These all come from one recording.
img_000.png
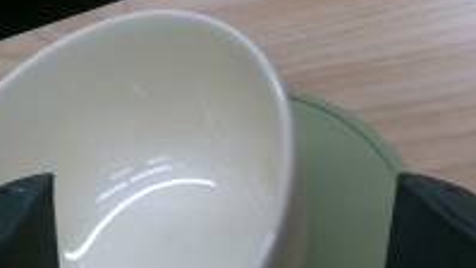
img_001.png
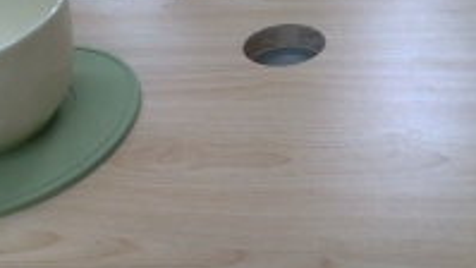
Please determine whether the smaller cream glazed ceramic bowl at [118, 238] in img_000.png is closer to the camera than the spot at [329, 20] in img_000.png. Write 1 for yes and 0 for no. 1
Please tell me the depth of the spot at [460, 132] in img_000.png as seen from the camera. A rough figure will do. Roughly 7 in from the viewpoint.
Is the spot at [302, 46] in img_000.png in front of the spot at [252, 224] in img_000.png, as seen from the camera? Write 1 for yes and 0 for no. 0
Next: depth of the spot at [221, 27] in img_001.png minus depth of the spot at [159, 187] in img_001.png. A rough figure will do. The gap is 4 in.
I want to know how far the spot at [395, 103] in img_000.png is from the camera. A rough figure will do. Estimated at 7 in.
